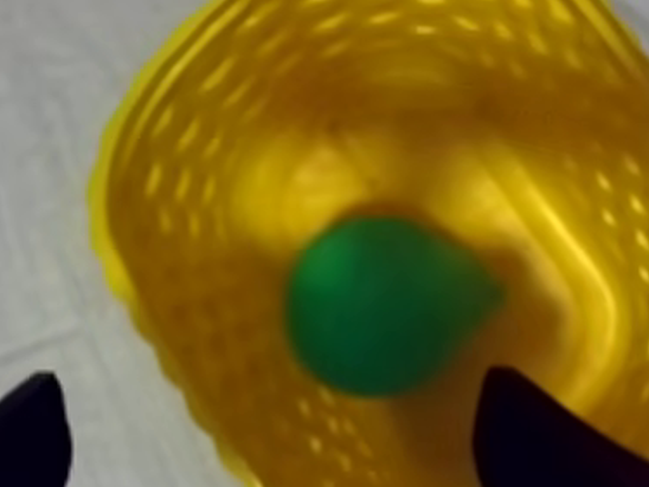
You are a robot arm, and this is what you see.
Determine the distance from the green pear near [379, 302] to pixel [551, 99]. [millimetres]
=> Approx. 110 mm.
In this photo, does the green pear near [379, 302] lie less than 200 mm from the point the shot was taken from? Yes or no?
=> No.
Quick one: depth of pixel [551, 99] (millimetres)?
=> Approx. 249 mm.
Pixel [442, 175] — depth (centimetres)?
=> Approx. 29.5 cm.
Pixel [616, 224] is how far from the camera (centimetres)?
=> Approx. 25.2 cm.
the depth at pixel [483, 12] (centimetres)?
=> Approx. 24.3 cm.
